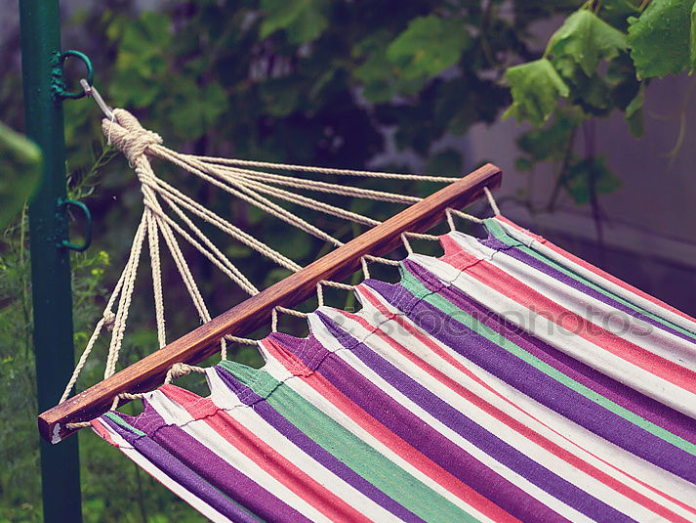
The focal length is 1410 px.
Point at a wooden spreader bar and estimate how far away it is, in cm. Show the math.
Position in the image: (264, 304)
Opposite edges: (41, 433), (498, 171)
Span in pixels = sqrt((498 - 41)^2 + (433 - 171)^2) = 527 px
Actual span ≈ 75.0 cm
Depth = focal length * actual span / span in pixels = 1410 * 75.0 / 527 = 200.7 cm
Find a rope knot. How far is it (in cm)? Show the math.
Position in the image: (129, 135)
Opposite edges: (105, 118), (147, 149)
Span in pixels = sqrt((147 - 105)^2 + (149 - 118)^2) = 52 px
Actual span ≈ 7.8 cm
Depth = focal length * actual span / span in pixels = 1410 * 7.8 / 52 = 211.5 cm
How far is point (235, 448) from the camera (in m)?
1.846
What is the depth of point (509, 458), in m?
1.908
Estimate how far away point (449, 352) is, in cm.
201.6
